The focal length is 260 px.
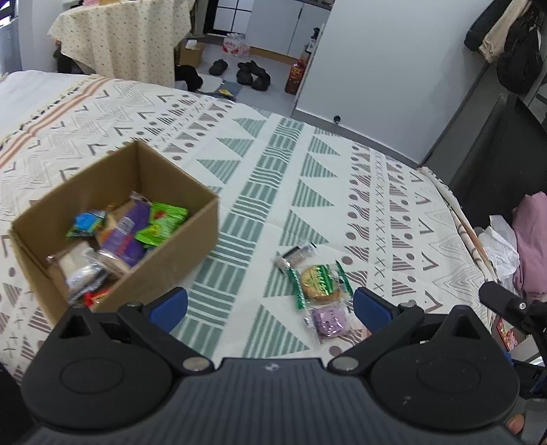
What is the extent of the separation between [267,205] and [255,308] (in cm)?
16.8

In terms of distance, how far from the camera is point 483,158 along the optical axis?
1.517 ft

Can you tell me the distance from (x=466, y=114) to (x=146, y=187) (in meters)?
1.60

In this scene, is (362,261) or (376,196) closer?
(362,261)

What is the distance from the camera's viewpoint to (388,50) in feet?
3.36

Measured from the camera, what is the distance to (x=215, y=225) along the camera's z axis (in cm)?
27.2

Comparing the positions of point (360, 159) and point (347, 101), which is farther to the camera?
point (347, 101)

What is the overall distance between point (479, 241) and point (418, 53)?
1.17 meters

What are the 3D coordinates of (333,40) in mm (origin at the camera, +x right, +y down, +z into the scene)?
(346, -1024, 1086)

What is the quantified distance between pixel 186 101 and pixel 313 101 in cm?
109.8

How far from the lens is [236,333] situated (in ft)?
0.86

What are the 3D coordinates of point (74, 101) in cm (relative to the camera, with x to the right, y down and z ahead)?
(-54.0, -34.6, 47.5)

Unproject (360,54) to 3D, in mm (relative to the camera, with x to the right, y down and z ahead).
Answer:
(494, -956, 1102)

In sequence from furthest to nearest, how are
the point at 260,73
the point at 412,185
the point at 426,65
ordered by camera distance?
the point at 260,73, the point at 426,65, the point at 412,185

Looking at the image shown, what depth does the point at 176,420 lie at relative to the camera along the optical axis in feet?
0.13

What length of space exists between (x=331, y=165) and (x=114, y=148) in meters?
0.43

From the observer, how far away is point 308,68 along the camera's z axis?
4.305ft

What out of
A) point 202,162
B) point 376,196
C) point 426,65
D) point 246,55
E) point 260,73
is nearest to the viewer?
point 202,162

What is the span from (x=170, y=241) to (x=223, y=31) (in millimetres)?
3421

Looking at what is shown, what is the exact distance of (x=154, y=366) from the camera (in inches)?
2.12

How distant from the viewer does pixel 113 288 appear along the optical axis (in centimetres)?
16.5

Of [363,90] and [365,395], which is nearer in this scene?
[365,395]

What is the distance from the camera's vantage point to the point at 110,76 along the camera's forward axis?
25.12 inches
